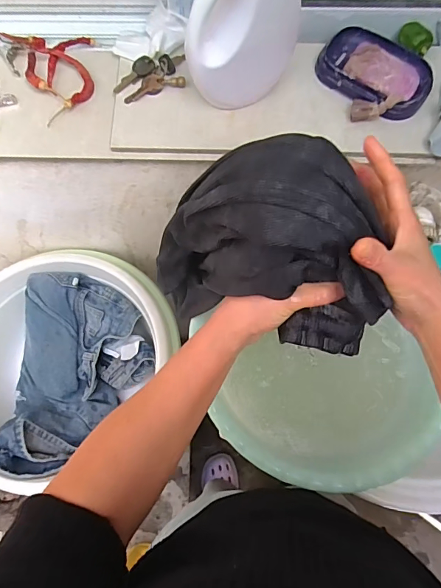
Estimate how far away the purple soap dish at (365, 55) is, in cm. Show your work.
Opposite edges: (324, 45), (425, 100)
Real size ≈ 15.1 cm
Size in the image = √((425 - 324)² + (100 - 45)²) = 115 px
Focal length ≈ 410 px
Distance from the camera = focal length × real size / size in the image = 410 × 15.1 / 115 = 53.8 cm
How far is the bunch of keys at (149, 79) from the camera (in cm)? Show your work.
Opposite edges: (113, 93), (185, 56)
Real size ≈ 10.6 cm
Size in the image = √((185 - 113)² + (93 - 56)²) = 81 px
Distance from the camera = focal length × real size / size in the image = 410 × 10.6 / 81 = 53.7 cm
